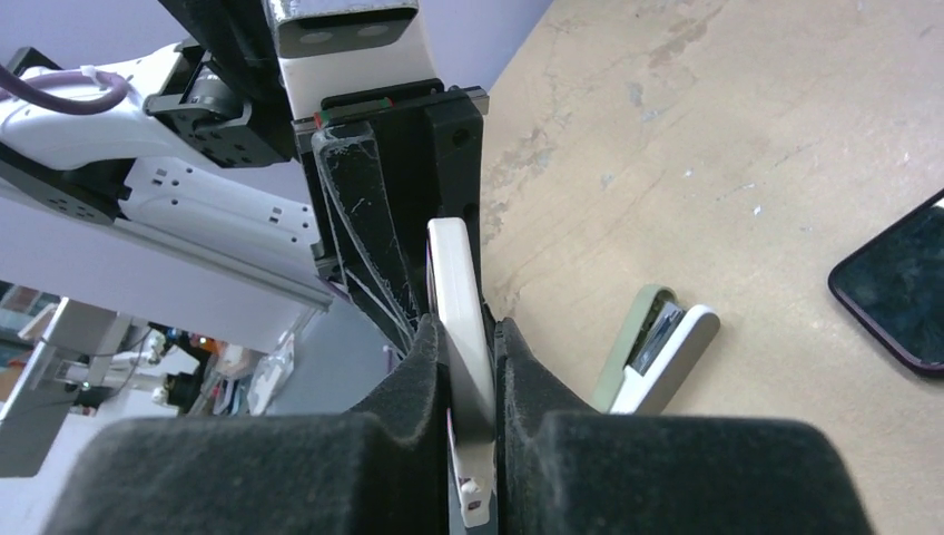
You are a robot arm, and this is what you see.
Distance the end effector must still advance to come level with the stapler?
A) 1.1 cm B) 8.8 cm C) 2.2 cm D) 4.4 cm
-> B
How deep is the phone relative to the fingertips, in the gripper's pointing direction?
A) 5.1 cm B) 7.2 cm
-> B
